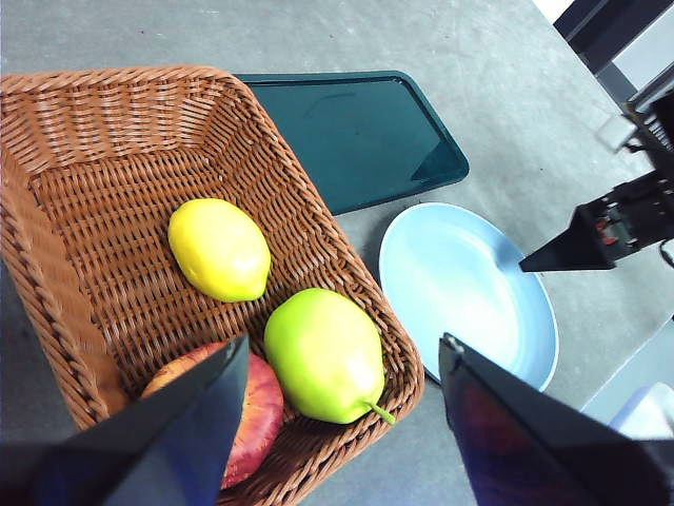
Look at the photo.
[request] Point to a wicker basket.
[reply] (127,117)
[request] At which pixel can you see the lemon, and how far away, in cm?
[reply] (219,250), 29 centimeters
